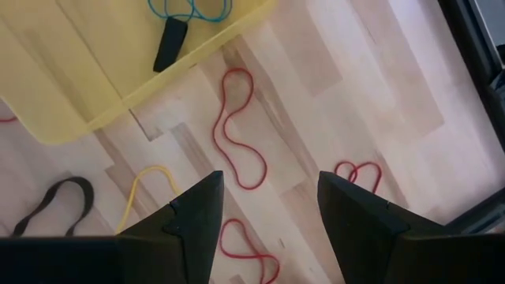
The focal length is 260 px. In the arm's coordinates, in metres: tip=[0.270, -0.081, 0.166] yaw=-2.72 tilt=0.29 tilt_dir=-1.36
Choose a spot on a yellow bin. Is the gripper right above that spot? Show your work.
Yellow bin: at (80, 43)
Going straight down, the gripper lands at: (251, 145)
Error right in the image: about -0.174 m
Error up in the image: about 0.105 m
Image right, in the arm's axes = (cos(yaw), sin(yaw)) = (cos(-2.72), sin(-2.72)) = (-0.912, -0.409)
Image up, in the arm's axes = (-sin(yaw), cos(yaw)) = (0.409, -0.912)
Move = error right * image right + error up * image up = -0.174 * (-0.912, -0.409) + 0.105 * (0.409, -0.912) = (0.202, -0.025) m
Target = tip + move = (0.270, -0.081) + (0.202, -0.025) = (0.472, -0.106) m
Distance to move = sqrt(0.202^2 + (-0.025)^2) = 0.204 m
Lined up (within 0.02 m)? 0.204 >= 0.02, so no
